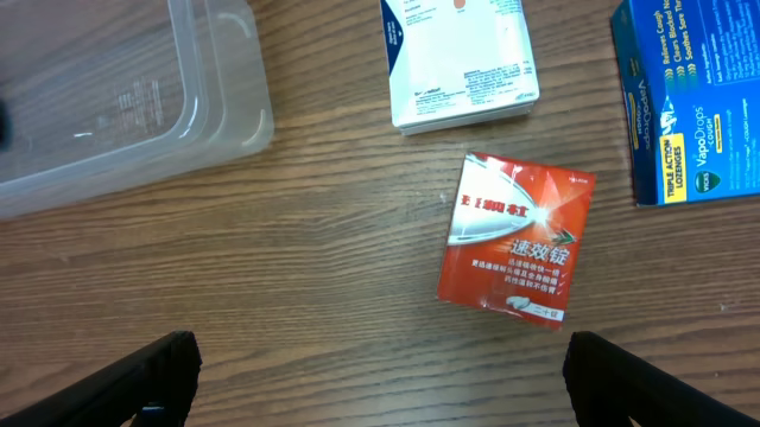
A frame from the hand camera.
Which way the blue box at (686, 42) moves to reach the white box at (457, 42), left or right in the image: left.
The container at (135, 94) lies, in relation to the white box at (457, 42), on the left side of it in the image.
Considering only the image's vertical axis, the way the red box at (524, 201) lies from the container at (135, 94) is down.
